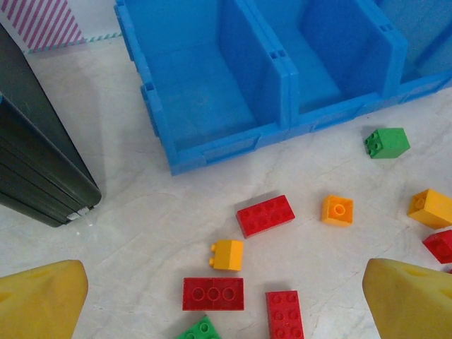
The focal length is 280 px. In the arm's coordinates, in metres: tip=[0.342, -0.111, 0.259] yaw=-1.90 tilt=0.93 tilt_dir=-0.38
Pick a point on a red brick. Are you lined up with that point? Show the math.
Red brick: at (213, 294)
Spot straight below the gripper: (209, 299)
Offset right in the image: about 0.005 m
Offset up in the image: about 0.005 m
Image right, in the arm's axes = (cos(yaw), sin(yaw)) = (cos(-1.90), sin(-1.90)) = (-0.323, -0.946)
Image up, in the arm's axes = (-sin(yaw), cos(yaw)) = (0.946, -0.323)
Move = offset right * image right + offset up * image up = 0.005 * (-0.323, -0.946) + 0.005 * (0.946, -0.323) = (0.003, -0.006) m
New position = tip + move = (0.342, -0.111) + (0.003, -0.006) = (0.345, -0.117) m
Length of the move = sqrt(0.003^2 + (-0.006)^2) = 0.007 m
Lined up (within 0.02 m)? 0.007 < 0.02, so yes
